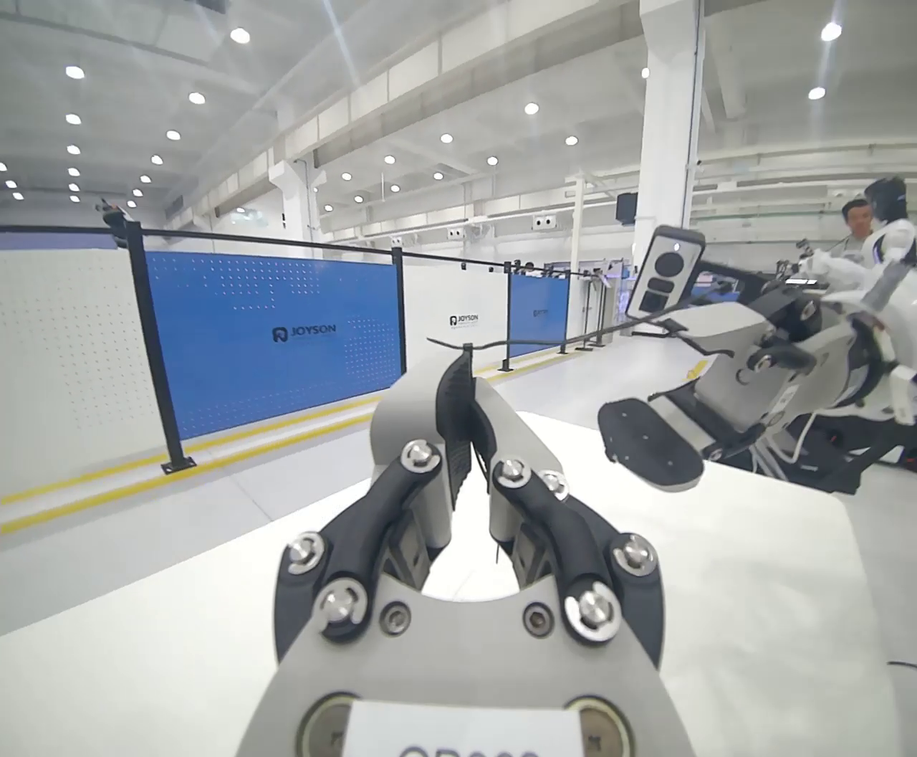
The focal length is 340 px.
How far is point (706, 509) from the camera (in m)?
0.449
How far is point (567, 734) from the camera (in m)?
0.043
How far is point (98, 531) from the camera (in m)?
1.252
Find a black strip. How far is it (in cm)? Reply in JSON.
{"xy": [135, 235], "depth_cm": 143.0}
